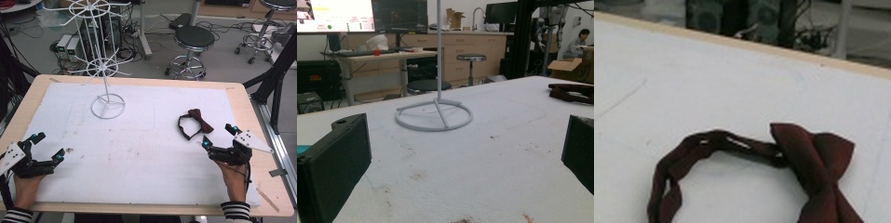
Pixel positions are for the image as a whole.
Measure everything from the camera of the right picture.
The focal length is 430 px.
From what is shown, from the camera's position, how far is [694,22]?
1.719 meters

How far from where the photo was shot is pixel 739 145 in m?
0.288

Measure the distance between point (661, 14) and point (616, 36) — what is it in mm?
2271

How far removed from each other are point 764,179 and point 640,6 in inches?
104.59

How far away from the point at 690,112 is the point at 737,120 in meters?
0.038

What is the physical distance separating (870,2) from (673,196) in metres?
1.762

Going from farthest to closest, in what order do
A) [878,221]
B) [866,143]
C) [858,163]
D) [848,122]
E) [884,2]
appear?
1. [884,2]
2. [848,122]
3. [866,143]
4. [858,163]
5. [878,221]

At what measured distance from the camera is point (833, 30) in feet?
7.437

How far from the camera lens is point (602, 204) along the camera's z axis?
243 millimetres

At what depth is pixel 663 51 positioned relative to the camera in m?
0.437

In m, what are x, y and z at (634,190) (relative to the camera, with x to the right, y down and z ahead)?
(-0.066, 0.048, 0.255)

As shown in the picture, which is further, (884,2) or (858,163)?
(884,2)

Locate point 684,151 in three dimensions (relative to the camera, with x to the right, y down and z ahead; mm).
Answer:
(-37, 25, 265)

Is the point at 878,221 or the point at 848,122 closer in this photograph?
the point at 878,221

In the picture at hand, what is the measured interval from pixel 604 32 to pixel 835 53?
1522 millimetres

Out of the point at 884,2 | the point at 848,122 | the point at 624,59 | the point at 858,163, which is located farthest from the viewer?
the point at 884,2

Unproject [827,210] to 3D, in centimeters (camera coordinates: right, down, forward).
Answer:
(4.1, 4.9, 22.0)

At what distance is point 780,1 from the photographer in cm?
176.0

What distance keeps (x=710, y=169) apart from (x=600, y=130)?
9.3cm

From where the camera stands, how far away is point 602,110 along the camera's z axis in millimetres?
332

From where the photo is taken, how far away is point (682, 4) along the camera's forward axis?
2713 mm

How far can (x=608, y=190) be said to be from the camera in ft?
0.830
